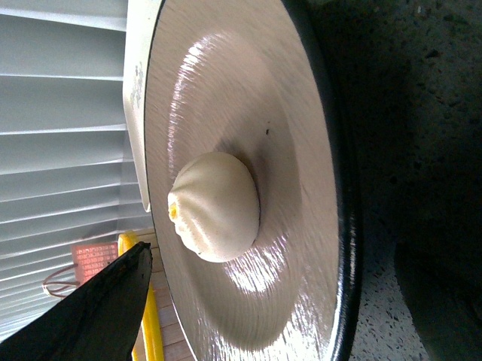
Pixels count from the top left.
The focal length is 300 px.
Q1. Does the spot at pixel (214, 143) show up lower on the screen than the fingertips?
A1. no

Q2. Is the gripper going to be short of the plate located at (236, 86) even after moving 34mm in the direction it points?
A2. yes

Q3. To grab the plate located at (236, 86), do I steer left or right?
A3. left

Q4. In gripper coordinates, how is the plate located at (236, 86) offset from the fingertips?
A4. left by 10mm, up by 36mm and forward by 86mm

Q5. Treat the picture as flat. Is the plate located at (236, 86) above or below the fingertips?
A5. above

